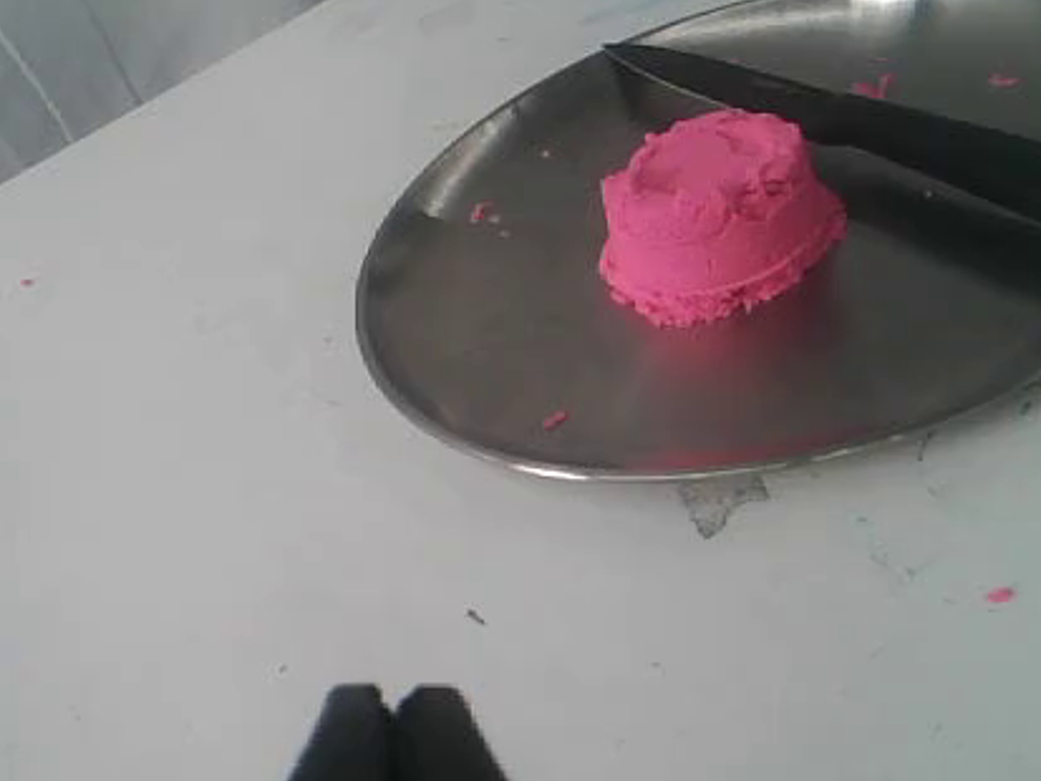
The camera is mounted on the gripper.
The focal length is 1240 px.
estimated 3D distance, the pink dough at <722, 215> to the black knife at <913, 142>	61 mm
the pink dough at <722, 215> real width	70 mm
camera-to-black knife at <913, 142> distance	368 mm
